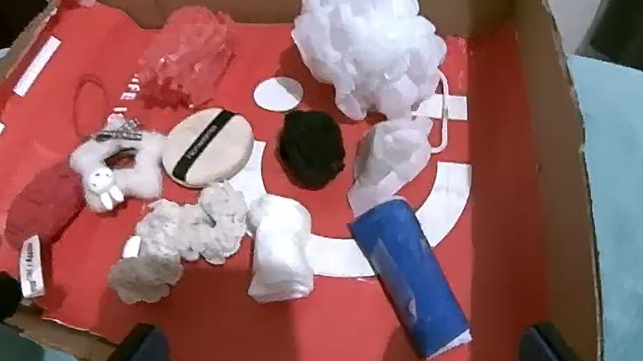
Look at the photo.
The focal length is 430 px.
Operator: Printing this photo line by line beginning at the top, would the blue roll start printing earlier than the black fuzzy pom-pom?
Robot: no
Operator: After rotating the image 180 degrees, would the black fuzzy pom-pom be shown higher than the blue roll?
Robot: no
